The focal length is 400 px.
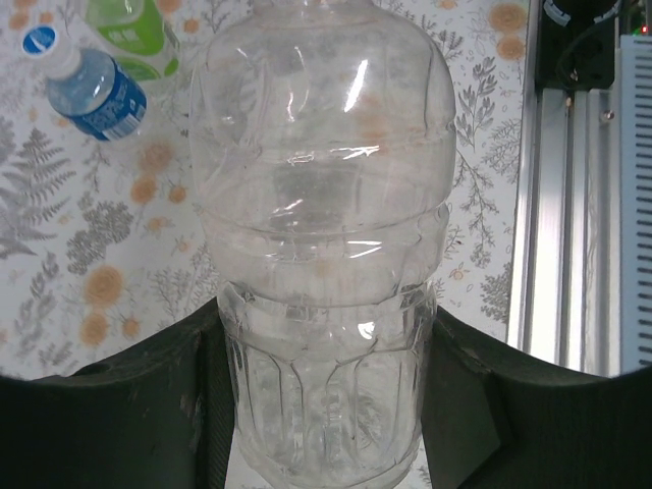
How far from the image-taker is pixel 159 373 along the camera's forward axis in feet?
0.25

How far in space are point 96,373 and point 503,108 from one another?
427mm

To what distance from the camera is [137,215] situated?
412 mm

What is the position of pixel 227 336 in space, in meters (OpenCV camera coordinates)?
(-0.028, 0.027, 0.119)

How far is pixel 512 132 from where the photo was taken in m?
0.39

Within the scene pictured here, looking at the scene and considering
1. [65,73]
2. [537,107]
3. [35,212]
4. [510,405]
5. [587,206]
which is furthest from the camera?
[35,212]

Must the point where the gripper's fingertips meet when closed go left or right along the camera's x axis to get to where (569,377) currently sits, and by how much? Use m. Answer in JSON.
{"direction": "right", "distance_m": 0.041}

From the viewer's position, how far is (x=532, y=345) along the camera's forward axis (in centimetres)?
33.2

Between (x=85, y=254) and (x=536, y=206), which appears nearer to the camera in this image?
(x=536, y=206)

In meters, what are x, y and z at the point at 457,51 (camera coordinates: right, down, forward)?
(0.146, -0.208, 0.424)

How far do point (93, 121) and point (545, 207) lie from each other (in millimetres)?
402

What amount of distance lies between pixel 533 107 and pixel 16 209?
555mm

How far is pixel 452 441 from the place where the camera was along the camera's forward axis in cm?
9.0

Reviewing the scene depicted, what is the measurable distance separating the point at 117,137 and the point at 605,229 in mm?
443

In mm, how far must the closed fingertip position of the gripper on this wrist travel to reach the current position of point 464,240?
251

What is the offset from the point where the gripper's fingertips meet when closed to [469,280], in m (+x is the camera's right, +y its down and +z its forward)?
(0.129, 0.013, 0.204)

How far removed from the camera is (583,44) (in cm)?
39.4

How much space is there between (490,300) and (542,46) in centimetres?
26.7

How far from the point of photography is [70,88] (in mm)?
305

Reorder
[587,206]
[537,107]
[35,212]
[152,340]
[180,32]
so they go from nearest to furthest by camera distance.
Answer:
[152,340], [587,206], [537,107], [35,212], [180,32]

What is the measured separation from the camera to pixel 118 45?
1.254 feet

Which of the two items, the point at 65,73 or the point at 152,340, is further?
the point at 65,73

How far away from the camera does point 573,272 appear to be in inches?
13.60

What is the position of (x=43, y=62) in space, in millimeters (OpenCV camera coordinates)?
(-199, -130, 281)

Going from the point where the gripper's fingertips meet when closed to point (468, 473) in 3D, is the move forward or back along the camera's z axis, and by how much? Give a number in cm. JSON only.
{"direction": "back", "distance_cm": 6.9}

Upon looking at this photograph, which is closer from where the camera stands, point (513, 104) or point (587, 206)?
point (587, 206)

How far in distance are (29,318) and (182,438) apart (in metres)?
0.40
